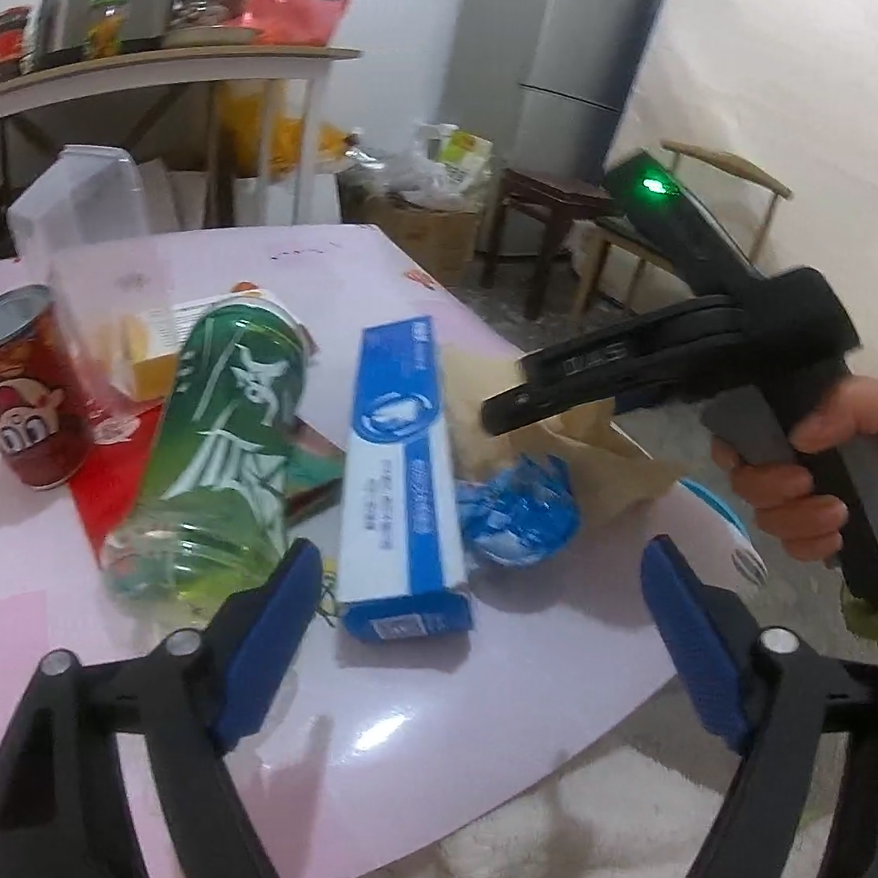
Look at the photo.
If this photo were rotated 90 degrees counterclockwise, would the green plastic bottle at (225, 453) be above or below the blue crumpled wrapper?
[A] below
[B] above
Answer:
A
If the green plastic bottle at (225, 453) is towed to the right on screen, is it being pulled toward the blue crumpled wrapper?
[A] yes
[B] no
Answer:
A
